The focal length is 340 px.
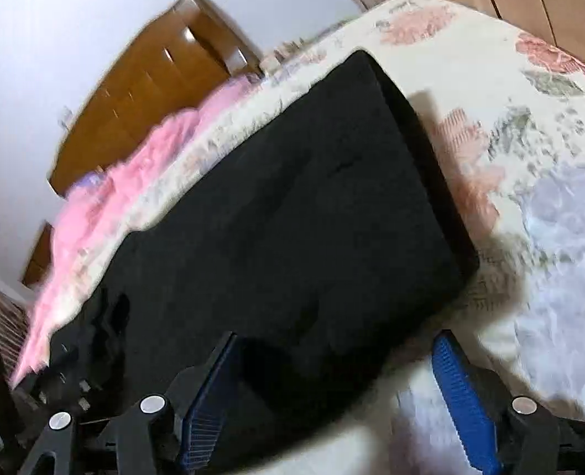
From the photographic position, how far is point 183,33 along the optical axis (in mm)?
1473

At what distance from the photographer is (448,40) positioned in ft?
0.766

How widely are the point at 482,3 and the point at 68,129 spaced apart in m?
2.487

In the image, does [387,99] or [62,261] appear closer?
[387,99]

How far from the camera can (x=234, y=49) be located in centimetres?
155.4

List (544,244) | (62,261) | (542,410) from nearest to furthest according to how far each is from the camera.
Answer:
(542,410) → (544,244) → (62,261)

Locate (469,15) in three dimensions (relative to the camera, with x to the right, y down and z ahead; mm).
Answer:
(156, -213, 238)

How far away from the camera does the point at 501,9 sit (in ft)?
0.628

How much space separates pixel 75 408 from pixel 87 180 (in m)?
2.088

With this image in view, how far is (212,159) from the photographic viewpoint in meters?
0.433

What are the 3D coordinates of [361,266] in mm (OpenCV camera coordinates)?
(24, 10, 119)

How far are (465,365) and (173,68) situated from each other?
74.42 inches

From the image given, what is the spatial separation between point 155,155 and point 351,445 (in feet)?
4.750

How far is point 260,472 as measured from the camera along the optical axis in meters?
0.131

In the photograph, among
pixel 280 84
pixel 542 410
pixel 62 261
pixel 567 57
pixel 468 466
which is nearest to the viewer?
pixel 542 410

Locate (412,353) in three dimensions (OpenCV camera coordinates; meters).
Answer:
(0.045, 0.044, 0.120)

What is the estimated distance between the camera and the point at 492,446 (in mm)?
54

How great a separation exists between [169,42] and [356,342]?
1.881 metres

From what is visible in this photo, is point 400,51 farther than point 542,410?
Yes

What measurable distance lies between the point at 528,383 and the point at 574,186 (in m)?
0.083

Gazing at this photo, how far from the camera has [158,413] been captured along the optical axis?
2.77 inches

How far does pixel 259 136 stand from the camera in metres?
0.233

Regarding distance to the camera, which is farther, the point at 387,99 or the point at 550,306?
the point at 387,99
